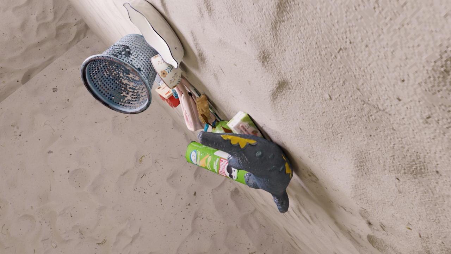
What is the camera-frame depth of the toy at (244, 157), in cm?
79.5
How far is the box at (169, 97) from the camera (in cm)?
134.4
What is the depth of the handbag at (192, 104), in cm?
119.2
